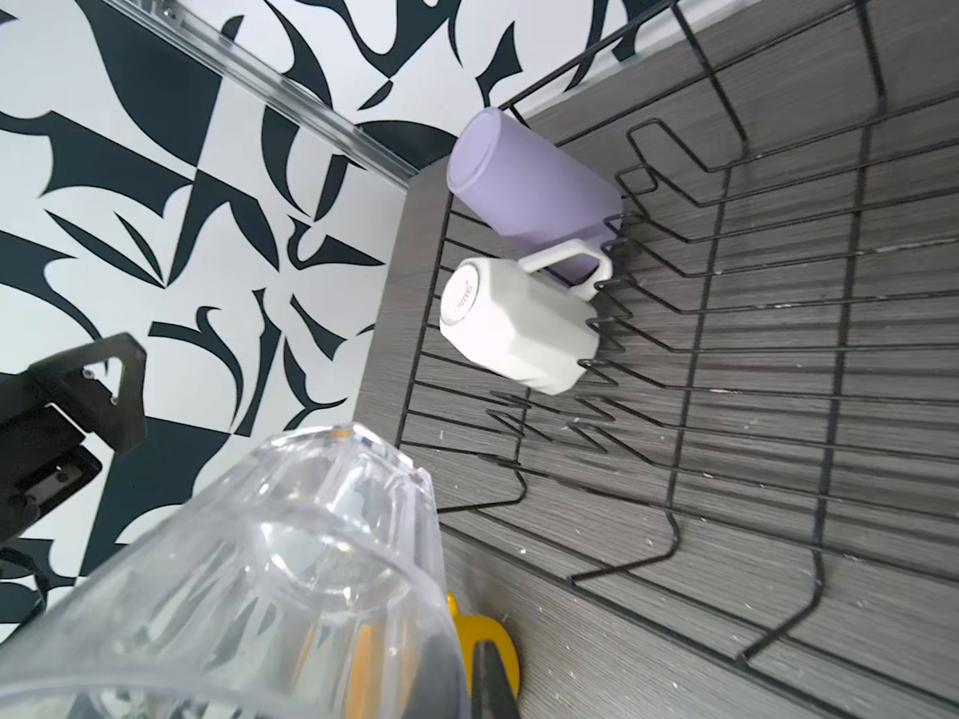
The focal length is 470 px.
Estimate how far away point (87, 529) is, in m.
0.580
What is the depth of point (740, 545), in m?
0.281
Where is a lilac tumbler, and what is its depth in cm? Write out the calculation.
Pixel: (531, 191)
Edges: (455, 145), (602, 241)
Span in the image = √((602 − 455)² + (241 − 145)²) = 176 px
Actual span ≈ 12.7 cm
Distance from the camera = focal length × actual span ÷ span in the image = 470 × 12.7 ÷ 176 = 33.9 cm
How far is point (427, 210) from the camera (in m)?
0.672
